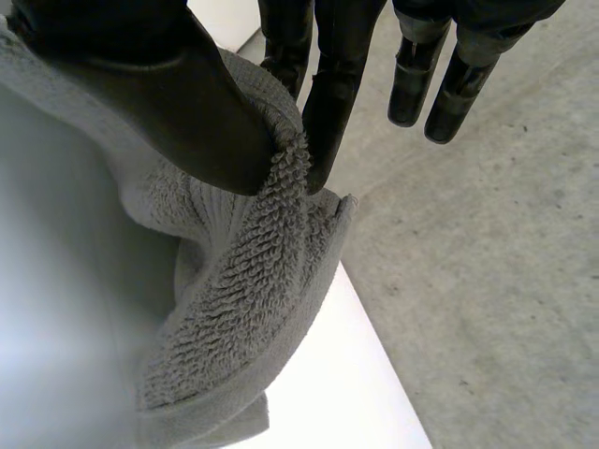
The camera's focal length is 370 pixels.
Q: Length of the straight line joining the point at (x=583, y=391) and the point at (x=287, y=395) in inches? A rough figure will do.
A: 18
Q: Need the farther of the point at (x=478, y=355) and the point at (x=335, y=178) from the camera.
A: point at (x=335, y=178)
Q: Please give distance of the point at (x=538, y=372) from the point at (x=335, y=178). Give it in inches. A rough figure will do.
A: 21
Q: Distance from camera: which is greater, the point at (x=384, y=180) or the point at (x=287, y=395)?
A: point at (x=384, y=180)
Q: i need the depth for the point at (x=583, y=391)
Give it in inches. A rough figure will do.
A: 22
